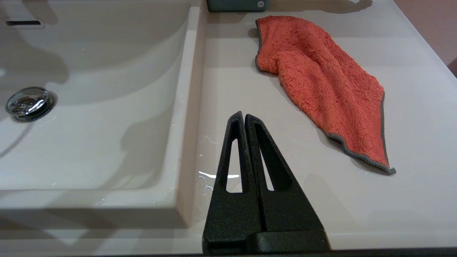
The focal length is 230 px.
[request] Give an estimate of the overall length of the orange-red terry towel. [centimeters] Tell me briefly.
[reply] Maybe 24.7 centimetres.
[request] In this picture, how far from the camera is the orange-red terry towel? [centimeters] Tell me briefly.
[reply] Close to 29.5 centimetres.
